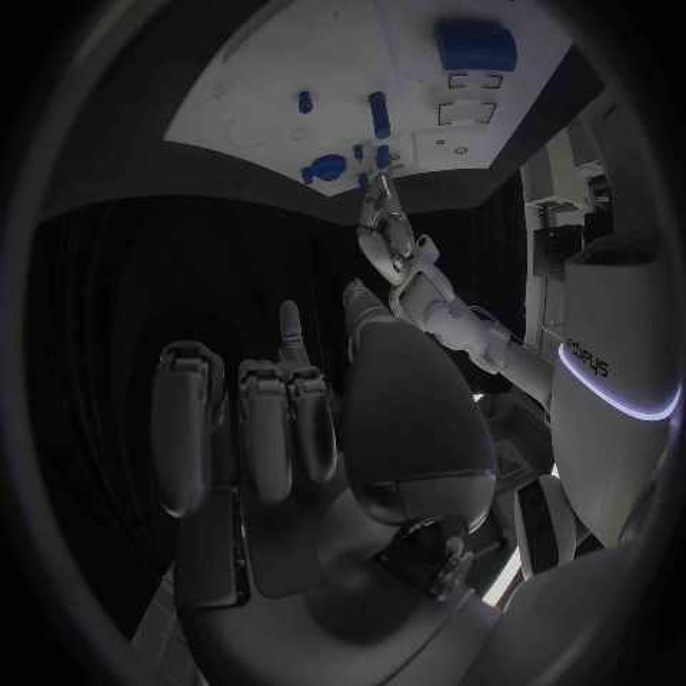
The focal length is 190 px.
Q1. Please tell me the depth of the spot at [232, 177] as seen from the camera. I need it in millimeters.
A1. 249 millimeters.

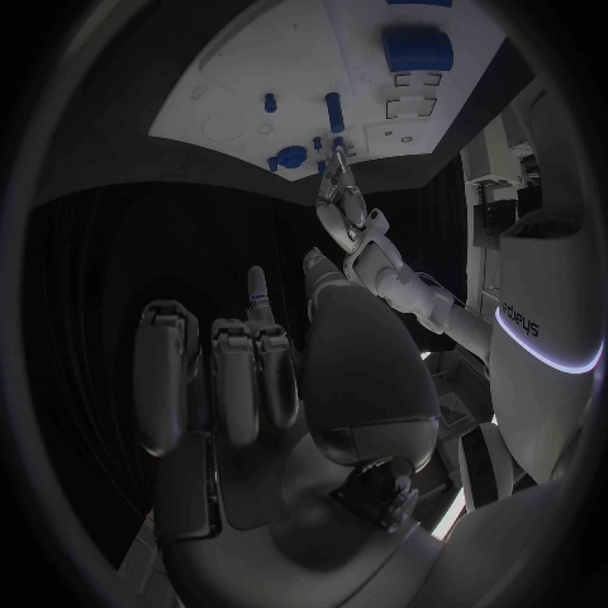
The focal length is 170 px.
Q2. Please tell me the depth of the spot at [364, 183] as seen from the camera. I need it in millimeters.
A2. 521 millimeters.

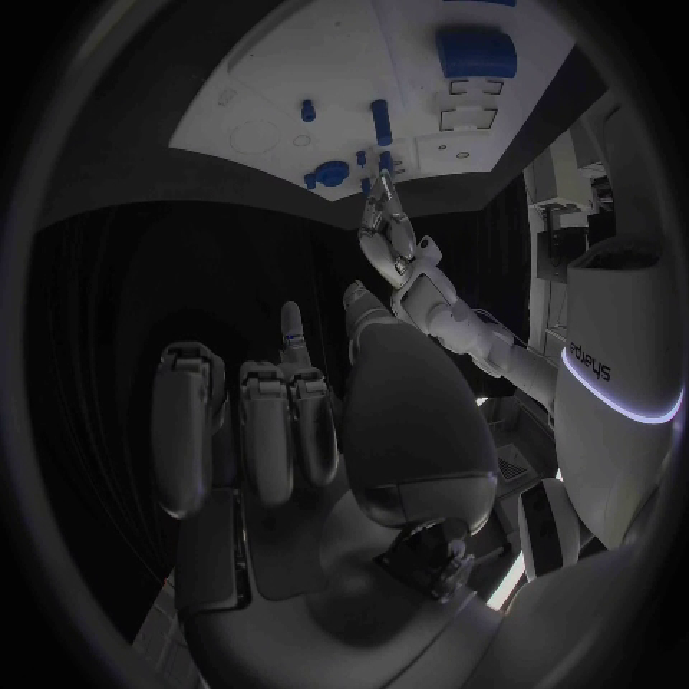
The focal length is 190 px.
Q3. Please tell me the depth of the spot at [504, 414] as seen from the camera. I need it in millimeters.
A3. 2173 millimeters.

